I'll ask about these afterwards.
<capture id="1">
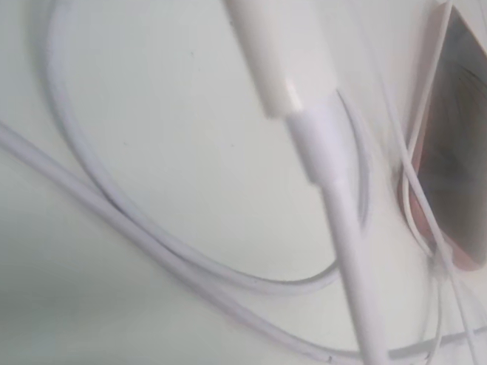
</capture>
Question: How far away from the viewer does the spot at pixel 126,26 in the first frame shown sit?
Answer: 17.0 cm

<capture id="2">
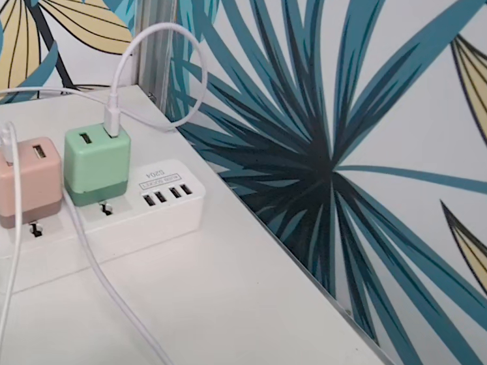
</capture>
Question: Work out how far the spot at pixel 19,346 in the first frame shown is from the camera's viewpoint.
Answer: 13.0 cm

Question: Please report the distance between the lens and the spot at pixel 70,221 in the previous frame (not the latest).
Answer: 14.4 cm

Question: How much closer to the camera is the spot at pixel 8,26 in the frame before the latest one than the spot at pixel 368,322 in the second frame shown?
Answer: 24.0 cm

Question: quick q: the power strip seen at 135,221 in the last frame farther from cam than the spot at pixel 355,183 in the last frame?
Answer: Nope

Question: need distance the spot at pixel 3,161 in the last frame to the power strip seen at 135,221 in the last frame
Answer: 9.9 cm

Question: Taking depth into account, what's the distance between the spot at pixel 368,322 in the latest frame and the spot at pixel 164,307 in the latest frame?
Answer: 18.4 cm

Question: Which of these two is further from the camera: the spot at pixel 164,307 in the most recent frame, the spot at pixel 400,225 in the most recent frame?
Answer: The spot at pixel 400,225 in the most recent frame

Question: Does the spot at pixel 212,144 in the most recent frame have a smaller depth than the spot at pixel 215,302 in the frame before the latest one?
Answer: Nope

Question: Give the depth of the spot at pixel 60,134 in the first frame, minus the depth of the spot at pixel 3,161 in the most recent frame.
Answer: -9.4 cm

